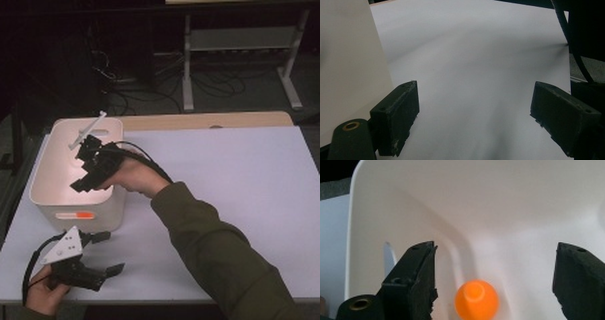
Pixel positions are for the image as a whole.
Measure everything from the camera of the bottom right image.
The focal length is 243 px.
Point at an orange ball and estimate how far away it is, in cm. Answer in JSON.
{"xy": [475, 302], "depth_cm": 21.6}
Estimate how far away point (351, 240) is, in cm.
11.5
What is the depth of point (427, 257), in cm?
8.8
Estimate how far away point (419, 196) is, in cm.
19.5
